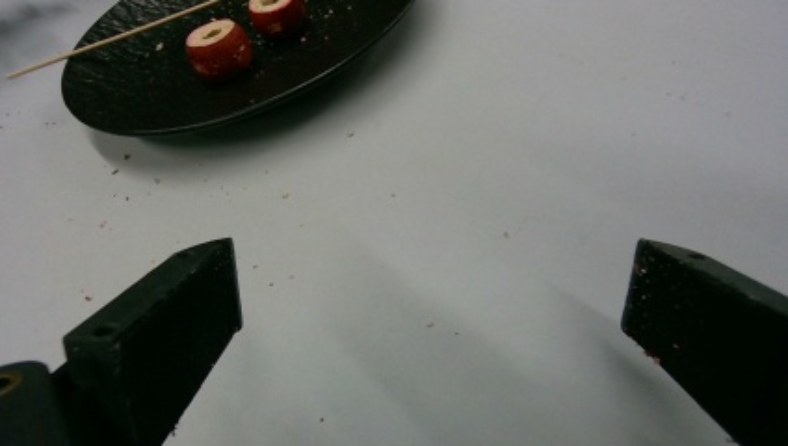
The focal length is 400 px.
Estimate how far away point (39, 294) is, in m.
0.159
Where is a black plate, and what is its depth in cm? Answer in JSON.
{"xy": [134, 91], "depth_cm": 20.8}
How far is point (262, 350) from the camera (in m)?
0.125
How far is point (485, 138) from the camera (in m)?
0.157
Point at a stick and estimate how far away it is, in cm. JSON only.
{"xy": [129, 32], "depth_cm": 24.4}
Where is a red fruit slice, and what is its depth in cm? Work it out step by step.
Position in the image: (218, 41)
Endpoints: (192, 61), (247, 39)
Apparent span = √((247 − 192)² + (61 − 39)²) = 59 px
Real span ≈ 2.8 cm
Distance from the camera = focal length × real span / apparent span = 400 × 2.8 / 59 = 19.0 cm
